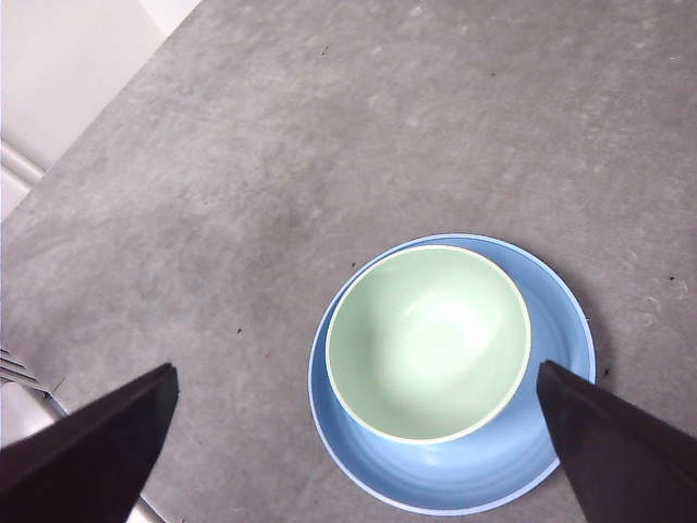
Prompt: Are my fingertips within 0.1 m of the bowl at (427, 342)? Reply YES or NO.
Response: NO

Prompt: After a 0.1 m push forward along its pointing axis, is the end effector still shy of the plate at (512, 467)? Reply YES or NO.
Response: YES

Prompt: For alignment with the plate, how should the TCP move across and up or down in its own frame? Reply in plain English.
Response: Slide 0.097 m right and 0.162 m down.

